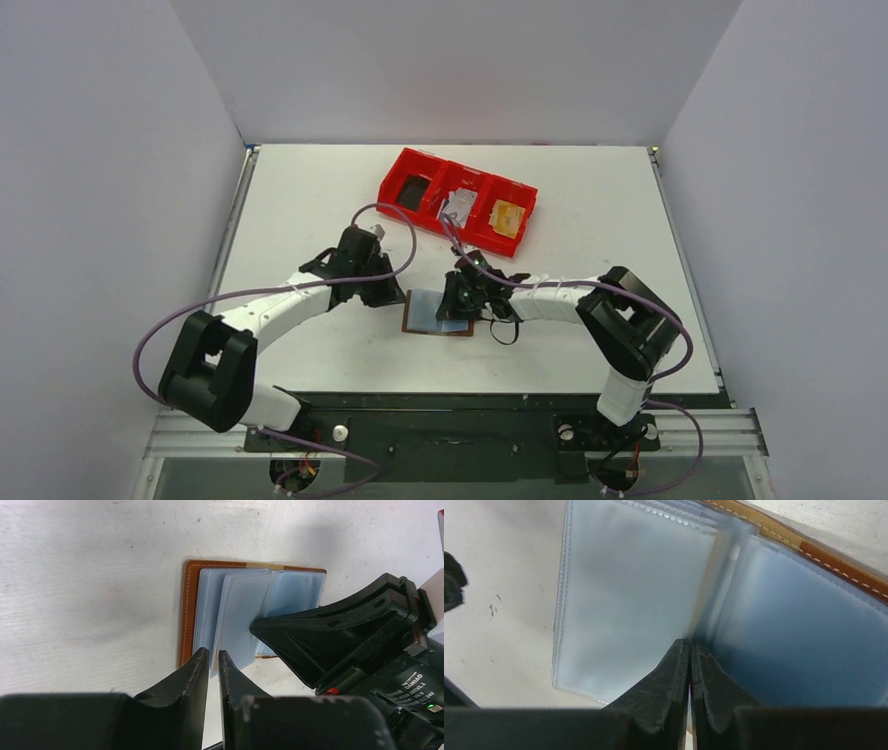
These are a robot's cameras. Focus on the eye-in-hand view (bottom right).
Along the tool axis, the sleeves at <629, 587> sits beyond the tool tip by 1.6 cm.
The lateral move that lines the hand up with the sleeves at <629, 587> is 2.4 cm to the left.
